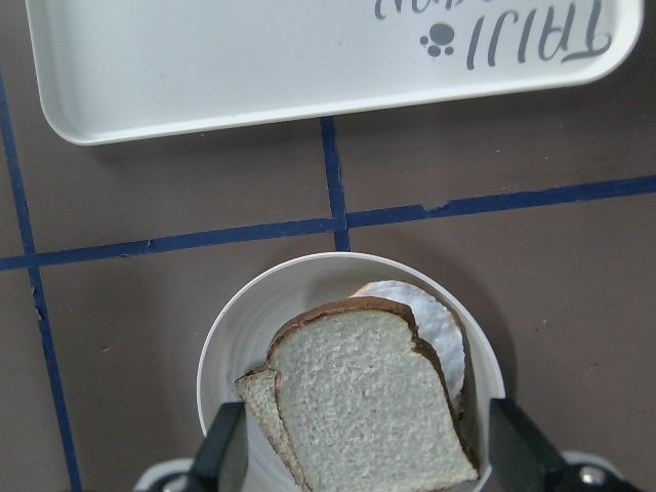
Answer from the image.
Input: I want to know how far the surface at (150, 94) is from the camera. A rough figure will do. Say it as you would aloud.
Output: Thirty-two centimetres
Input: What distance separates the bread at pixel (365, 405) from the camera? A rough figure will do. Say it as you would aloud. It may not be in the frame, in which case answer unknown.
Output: Twenty-seven centimetres
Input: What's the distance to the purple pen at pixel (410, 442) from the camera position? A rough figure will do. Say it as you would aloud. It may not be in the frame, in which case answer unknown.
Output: unknown
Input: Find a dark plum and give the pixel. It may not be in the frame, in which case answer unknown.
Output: unknown
